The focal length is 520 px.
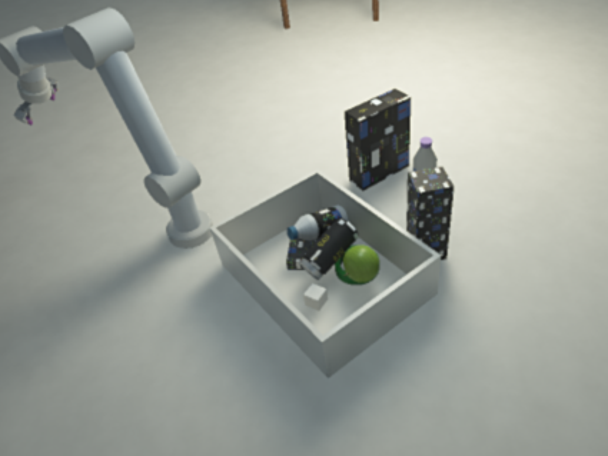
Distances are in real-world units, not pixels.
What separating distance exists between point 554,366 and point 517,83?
1090 mm

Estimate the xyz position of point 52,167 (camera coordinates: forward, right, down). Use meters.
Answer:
(1.613, -0.750, -0.180)

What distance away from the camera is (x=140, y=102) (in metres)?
1.079

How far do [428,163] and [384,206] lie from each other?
6.59 inches

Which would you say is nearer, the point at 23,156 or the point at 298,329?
the point at 298,329

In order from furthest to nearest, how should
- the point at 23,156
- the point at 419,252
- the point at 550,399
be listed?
the point at 23,156
the point at 419,252
the point at 550,399

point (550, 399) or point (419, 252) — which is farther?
point (419, 252)

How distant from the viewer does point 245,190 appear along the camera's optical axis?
4.669 feet

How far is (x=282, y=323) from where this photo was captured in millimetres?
1045

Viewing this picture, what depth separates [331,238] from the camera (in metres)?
1.103

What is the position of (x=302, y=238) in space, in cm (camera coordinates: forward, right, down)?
(117.2, -0.2, 2.3)

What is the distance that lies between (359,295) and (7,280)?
83.3cm

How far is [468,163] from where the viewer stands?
1.397m

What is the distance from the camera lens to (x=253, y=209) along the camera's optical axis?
46.59 inches

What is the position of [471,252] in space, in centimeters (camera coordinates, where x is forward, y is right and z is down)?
(115.8, 38.5, 5.6)

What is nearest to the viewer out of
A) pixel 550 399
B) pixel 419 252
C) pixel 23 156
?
pixel 550 399

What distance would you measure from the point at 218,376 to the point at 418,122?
0.985 metres

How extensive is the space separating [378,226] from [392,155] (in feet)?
0.984

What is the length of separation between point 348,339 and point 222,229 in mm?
393

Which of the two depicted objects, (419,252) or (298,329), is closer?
(298,329)

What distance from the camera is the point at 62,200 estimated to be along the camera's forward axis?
148.5 cm

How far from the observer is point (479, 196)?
1293 millimetres

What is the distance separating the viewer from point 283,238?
1.264 metres
